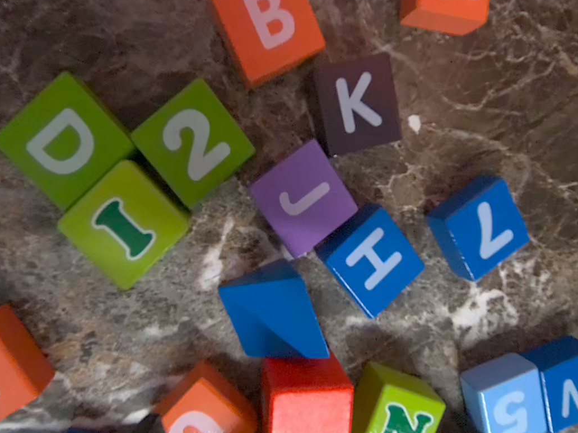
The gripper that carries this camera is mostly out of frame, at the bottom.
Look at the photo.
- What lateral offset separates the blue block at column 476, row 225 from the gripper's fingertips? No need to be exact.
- right by 7 centimetres
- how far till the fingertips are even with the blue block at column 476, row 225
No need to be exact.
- 7 centimetres
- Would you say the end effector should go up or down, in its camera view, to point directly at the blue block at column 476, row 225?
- up
